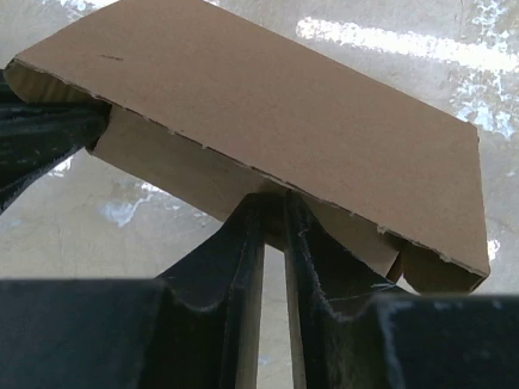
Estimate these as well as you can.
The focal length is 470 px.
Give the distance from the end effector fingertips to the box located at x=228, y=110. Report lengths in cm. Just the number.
5.0
